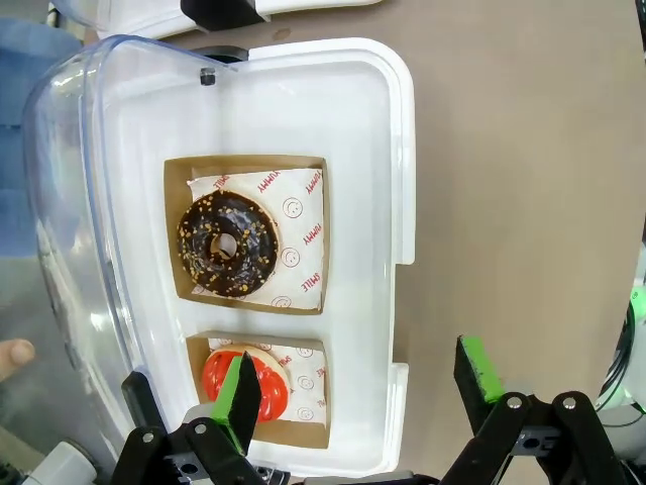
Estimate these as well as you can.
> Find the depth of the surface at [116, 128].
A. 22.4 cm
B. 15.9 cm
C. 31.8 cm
C
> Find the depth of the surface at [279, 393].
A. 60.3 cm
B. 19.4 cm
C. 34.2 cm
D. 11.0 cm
C
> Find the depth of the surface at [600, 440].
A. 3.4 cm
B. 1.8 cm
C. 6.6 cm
C
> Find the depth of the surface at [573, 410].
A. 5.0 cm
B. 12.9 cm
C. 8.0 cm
C
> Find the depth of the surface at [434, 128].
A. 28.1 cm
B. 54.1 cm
A
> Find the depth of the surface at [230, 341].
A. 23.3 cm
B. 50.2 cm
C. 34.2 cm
C
